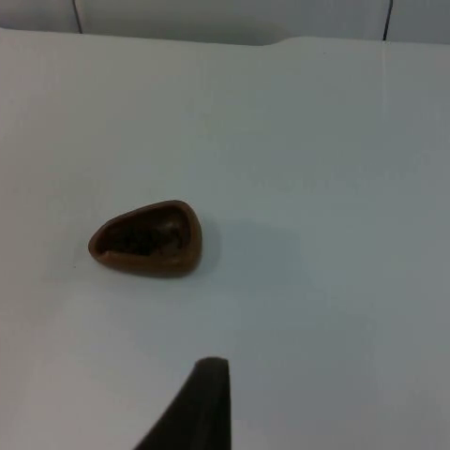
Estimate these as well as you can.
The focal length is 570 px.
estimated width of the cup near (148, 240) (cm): 9.3
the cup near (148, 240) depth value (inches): 19.8
